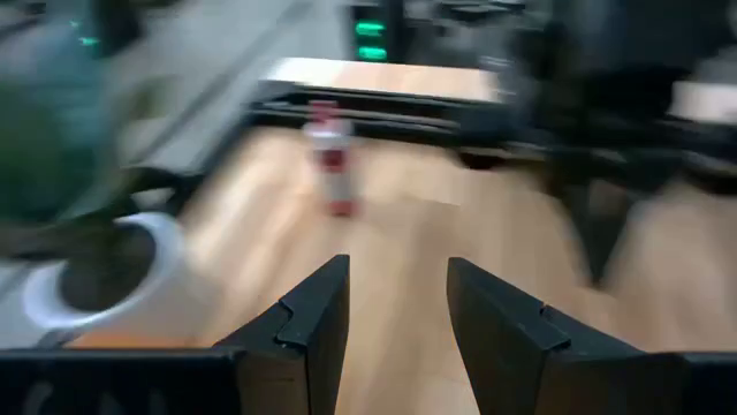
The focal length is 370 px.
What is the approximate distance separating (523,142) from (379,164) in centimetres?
20.9

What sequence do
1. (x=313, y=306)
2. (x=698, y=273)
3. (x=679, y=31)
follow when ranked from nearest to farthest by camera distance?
(x=313, y=306) < (x=679, y=31) < (x=698, y=273)

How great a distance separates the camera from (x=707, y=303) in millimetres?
285

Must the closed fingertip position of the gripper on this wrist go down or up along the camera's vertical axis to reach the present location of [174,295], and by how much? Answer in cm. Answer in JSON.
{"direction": "down", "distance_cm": 4.2}

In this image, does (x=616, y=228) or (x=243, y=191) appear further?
(x=243, y=191)

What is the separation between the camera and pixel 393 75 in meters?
0.55

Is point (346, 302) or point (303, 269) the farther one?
point (303, 269)

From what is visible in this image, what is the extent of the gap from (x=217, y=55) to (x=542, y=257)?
2.77m

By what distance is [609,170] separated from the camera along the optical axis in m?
0.21

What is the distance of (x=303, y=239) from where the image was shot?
0.36 m

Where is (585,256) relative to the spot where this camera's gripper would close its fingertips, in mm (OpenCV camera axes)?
(110, 7, 98)

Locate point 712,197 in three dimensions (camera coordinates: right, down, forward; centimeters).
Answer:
(32.7, -1.2, 35.4)

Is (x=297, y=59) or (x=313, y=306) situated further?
(x=297, y=59)

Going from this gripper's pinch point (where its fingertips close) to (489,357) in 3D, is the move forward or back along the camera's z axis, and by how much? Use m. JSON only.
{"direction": "back", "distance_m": 0.031}

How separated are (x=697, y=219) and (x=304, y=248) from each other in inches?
14.33

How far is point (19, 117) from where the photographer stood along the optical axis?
0.17m

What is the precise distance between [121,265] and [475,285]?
10.34 inches

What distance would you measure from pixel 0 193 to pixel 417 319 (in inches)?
10.44

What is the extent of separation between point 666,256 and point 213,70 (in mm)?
2619

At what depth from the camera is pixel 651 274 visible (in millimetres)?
306

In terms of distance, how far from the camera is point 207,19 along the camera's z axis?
3.03 m

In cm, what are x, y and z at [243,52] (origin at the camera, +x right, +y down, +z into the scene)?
(-87.7, -108.6, 254.9)

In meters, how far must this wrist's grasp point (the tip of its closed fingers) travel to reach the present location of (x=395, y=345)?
0.19

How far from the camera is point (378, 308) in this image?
30.7 centimetres

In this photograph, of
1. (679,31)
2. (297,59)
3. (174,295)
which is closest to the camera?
(679,31)

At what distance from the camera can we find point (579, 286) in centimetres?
30.5

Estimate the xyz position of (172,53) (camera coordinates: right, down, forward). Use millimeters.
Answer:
(-1424, -1122, 2644)
